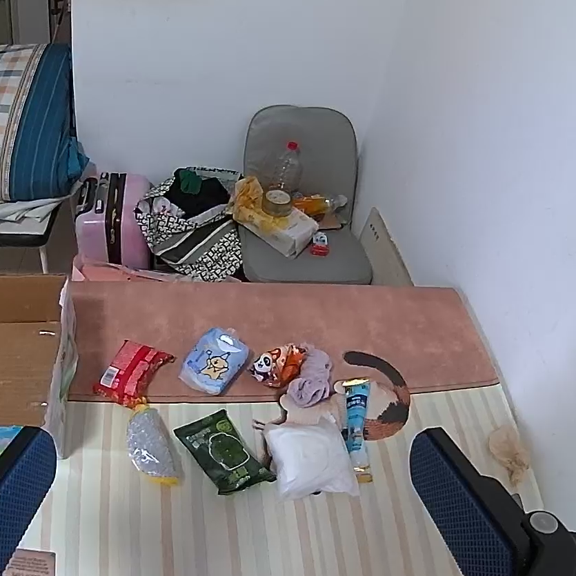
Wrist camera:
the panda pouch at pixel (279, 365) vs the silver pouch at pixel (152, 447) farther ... the panda pouch
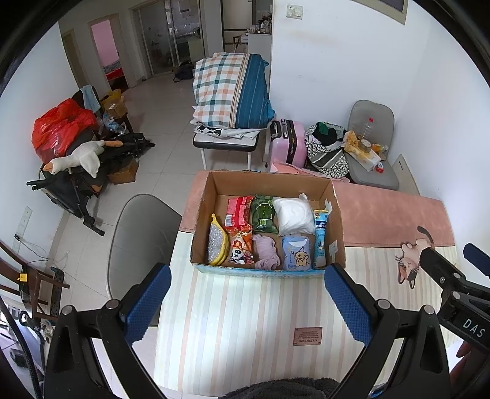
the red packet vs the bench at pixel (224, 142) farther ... the bench
